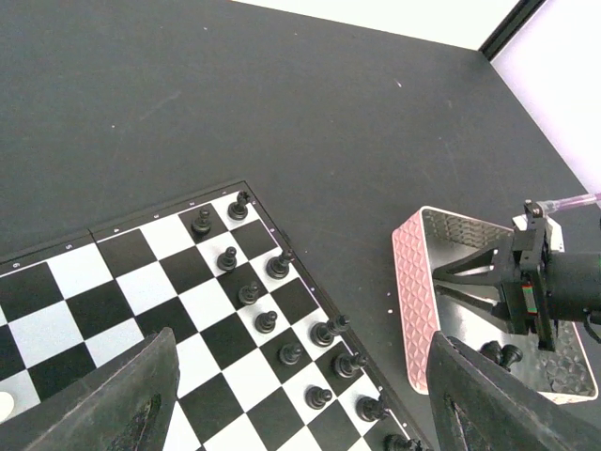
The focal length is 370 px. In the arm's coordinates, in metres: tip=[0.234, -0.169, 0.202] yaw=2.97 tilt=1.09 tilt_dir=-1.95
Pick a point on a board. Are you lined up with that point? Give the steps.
Board: pixel (82, 298)
Spot straight below the gripper: (199, 427)
Offset right in the picture ~ -0.091 m
Offset up in the picture ~ 0.072 m
Picture right, in the arm's axes = (cos(yaw), sin(yaw)) = (cos(2.97), sin(2.97)) = (-0.985, 0.171)
Picture up, in the arm's axes = (-sin(yaw), cos(yaw)) = (-0.171, -0.985)
Move = offset right * picture right + offset up * picture up = -0.091 * (-0.985, 0.171) + 0.072 * (-0.171, -0.985) = (0.077, -0.086) m
Goal = tip + move = (0.234, -0.169) + (0.077, -0.086) = (0.311, -0.255) m
Length of the move = sqrt(0.077**2 + (-0.086)**2) = 0.115 m
Lined up (within 0.02 m)? 0.115 >= 0.02, so no
